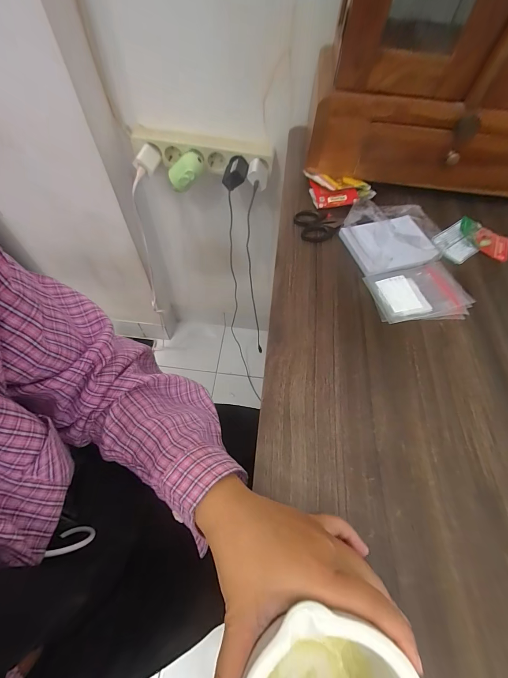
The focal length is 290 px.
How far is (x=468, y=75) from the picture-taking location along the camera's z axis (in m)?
0.34

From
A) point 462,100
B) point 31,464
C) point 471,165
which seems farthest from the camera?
point 471,165

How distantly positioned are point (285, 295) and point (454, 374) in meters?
0.20

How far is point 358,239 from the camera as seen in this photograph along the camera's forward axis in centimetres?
37.4

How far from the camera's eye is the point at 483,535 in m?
0.23

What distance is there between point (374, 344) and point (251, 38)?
18.41 inches

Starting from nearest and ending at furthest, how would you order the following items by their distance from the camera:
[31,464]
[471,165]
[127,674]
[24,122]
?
1. [31,464]
2. [127,674]
3. [471,165]
4. [24,122]

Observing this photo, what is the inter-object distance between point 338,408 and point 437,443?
3.66 inches

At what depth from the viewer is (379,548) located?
224mm

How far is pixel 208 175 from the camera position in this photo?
0.63 meters

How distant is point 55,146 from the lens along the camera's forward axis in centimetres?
56.7

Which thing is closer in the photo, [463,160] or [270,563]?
[270,563]

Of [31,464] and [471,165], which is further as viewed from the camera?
[471,165]

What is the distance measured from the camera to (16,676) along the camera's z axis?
26.1 cm

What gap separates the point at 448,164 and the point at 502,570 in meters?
0.46

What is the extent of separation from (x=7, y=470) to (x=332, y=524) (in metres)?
0.23

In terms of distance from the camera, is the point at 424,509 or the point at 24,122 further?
the point at 24,122

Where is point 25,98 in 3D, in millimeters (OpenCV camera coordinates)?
(-400, -420, 510)

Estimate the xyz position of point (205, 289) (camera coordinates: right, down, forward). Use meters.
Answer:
(-0.165, -0.168, 0.988)

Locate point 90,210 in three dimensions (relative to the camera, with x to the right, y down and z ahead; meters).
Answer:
(-0.381, -0.300, 0.680)

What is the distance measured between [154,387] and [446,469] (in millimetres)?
279

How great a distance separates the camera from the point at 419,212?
400 millimetres

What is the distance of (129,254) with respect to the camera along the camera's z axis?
771mm
